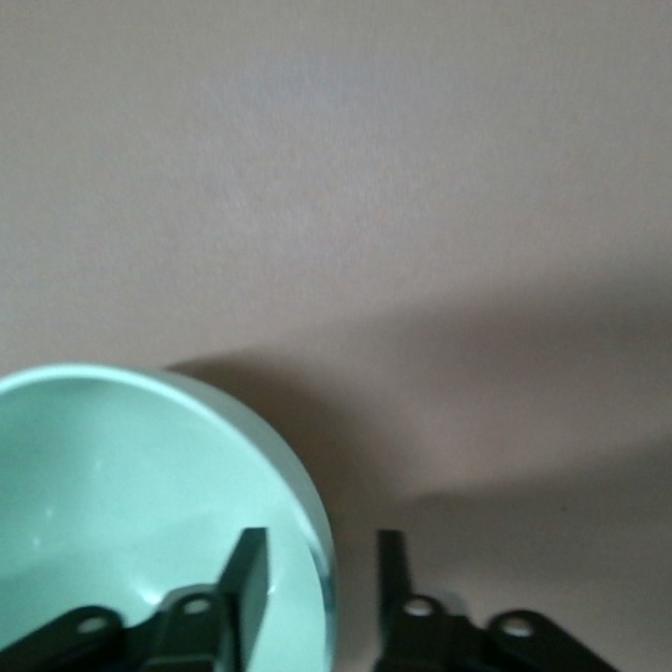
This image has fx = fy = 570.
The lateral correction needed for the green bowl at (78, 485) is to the left.
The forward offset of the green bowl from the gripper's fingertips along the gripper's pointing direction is 0.041 metres.
